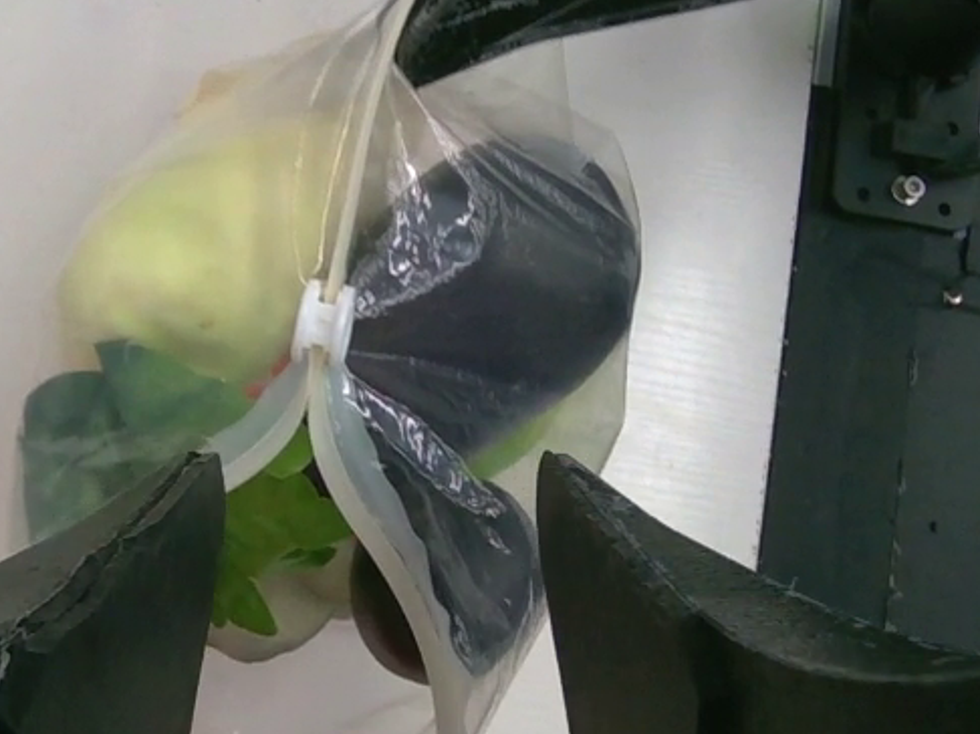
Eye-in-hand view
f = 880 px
With the gripper as reference, the dark purple eggplant at (509, 279) sits to the right.
Along the tool axis, the dark purple eggplant at (509, 279) sits beyond the tool tip by 2 in.
Right now, the small white slider at (323, 319) is 1 in from the gripper tips.
